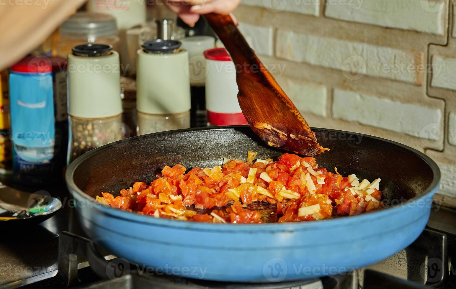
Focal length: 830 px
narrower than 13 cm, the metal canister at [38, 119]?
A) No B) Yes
B)
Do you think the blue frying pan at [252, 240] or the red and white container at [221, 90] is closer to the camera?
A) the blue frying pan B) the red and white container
A)
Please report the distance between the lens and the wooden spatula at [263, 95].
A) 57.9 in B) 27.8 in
B)
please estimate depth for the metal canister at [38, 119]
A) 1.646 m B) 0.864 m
B)
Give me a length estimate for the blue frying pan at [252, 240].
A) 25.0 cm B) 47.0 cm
A)
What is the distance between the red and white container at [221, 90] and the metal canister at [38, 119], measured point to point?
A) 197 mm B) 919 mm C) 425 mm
A)
